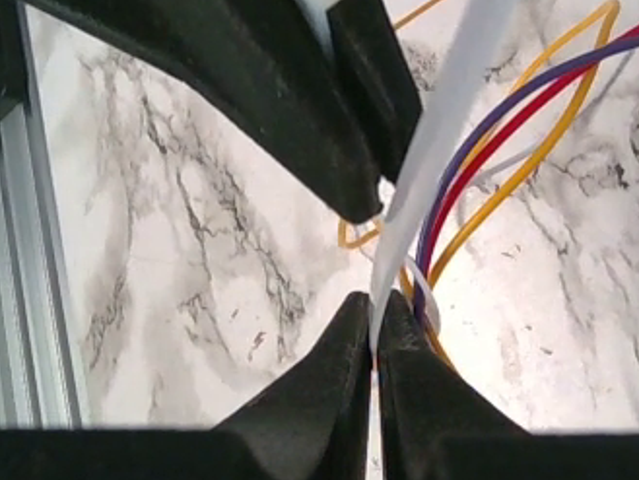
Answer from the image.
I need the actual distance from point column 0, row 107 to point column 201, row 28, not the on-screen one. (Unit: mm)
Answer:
~349 millimeters
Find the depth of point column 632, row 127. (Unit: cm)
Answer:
18.4 centimeters, roughly.
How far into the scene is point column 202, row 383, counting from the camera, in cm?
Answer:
Somewhere near 27.7 centimeters.
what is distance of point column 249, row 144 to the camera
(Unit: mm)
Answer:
It's 273 millimeters away.
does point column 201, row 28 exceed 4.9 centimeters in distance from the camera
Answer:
yes
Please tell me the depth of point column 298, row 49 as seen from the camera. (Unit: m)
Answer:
Maybe 0.065 meters.
